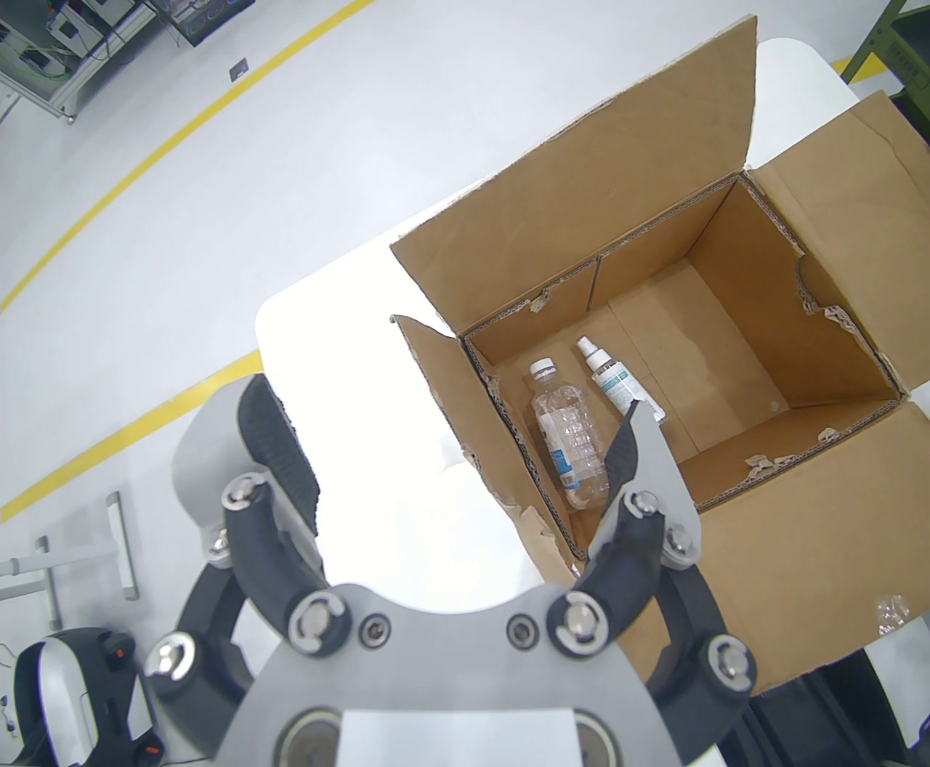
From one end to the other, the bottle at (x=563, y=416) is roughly 7.3 inches.
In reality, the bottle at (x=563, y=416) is 2.4 inches wide.
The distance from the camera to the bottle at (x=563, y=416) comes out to 16.4 inches.
